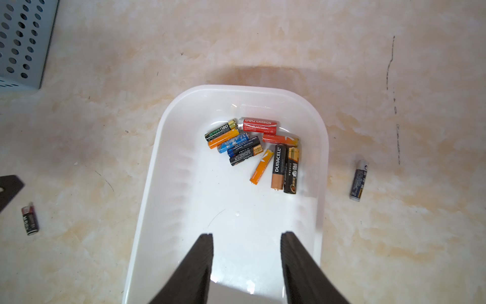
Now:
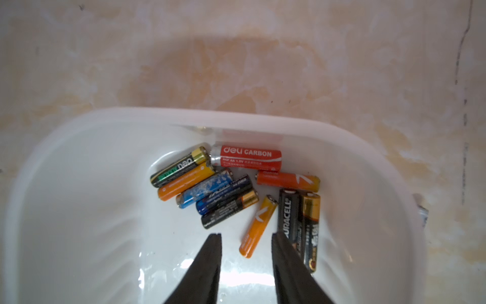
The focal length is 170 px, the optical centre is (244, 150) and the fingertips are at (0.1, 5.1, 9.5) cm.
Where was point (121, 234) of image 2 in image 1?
[185, 164]
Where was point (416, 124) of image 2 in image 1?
[363, 112]
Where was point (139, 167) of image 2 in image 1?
[200, 129]
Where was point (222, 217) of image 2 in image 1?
[241, 159]
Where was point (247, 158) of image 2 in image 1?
[257, 124]
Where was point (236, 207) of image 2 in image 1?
[250, 153]
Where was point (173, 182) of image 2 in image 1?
[216, 137]
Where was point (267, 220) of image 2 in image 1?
[267, 162]
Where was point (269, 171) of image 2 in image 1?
[270, 133]
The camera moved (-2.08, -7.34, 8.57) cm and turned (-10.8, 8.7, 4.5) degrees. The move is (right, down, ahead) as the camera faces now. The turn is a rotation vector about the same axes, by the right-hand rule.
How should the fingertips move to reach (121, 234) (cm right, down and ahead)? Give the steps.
Same point in image 1: (185, 164)
Lens distortion: small
Without the rotation = (185, 164) rotated by (10.8, -8.7, -4.5) degrees = (154, 138)
Parallax in y = 138 − 234 = -96 px
Pixels from centre = 138 − 150 = -12 px
Depth = (focal length × move down − pixels from centre × move ahead) / parallax = (170 × (-7.34) − (-12) × 8.57) / (-96) = (-1247.8 − (-102.84)) / (-96) = -1144.96 / (-96) = 11.9 cm
Right of the camera ≈ -8.6 cm
Down from the camera ≈ 5.6 cm
Offset = (right, down, depth) − fingertips = (-8.6, 5.6, 11.9) − (0.1, 5.1, 9.5) = (-8.7, 0.5, 2.4) cm
Between the fingers? no
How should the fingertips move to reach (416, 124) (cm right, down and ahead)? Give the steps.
Same point in image 1: (363, 112)
Lens distortion: small
Without the rotation = (363, 112) rotated by (10.8, -8.7, -4.5) degrees = (330, 73)
Parallax in x = 330 − 416 = -86 px
Pixels from centre = 330 − 244 = 86 px
Depth = (focal length × move right − pixels from centre × move ahead) / parallax = (170 × (-2.08) − 86 × 8.57) / (-86) = (-353.6 − 737.02) / (-86) = -1090.62 / (-86) = 12.7 cm
Right of the camera ≈ 12.9 cm
Down from the camera ≈ -1.8 cm
Offset = (right, down, depth) − fingertips = (12.9, -1.8, 12.7) − (0.1, 5.1, 9.5) = (12.8, -6.9, 3.2) cm
Between the fingers? no
